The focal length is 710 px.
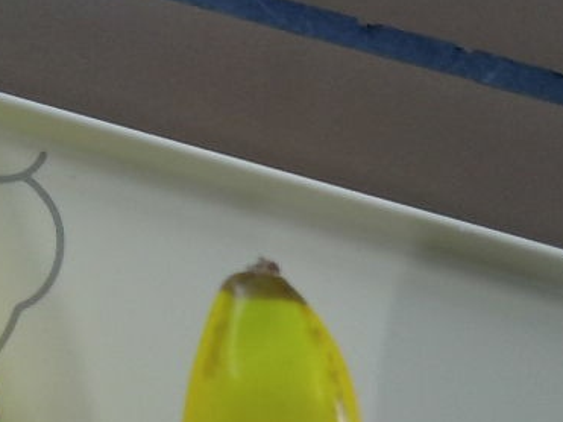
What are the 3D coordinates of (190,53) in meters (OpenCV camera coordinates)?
(-0.028, -0.048, 0.217)

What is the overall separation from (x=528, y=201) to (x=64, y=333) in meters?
0.14

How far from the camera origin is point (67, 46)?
0.22m

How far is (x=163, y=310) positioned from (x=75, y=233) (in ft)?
0.12

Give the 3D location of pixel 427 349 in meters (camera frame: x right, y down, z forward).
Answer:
(0.041, 0.040, 0.205)

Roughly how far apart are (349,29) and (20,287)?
126 millimetres

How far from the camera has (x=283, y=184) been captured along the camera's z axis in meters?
0.20

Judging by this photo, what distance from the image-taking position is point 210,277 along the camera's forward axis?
0.21 m

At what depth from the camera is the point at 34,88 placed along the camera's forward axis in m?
0.21

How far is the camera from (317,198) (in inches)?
8.09

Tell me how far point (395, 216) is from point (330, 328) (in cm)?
3.7

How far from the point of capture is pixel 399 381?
0.20 m

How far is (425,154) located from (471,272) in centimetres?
3.7

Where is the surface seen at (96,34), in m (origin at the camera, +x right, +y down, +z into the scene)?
(-0.057, -0.055, 0.217)

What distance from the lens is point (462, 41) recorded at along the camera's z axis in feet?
0.73

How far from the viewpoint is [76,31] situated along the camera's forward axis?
217 mm

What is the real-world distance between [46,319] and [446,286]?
0.12 meters

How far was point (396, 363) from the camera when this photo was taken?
20.4cm
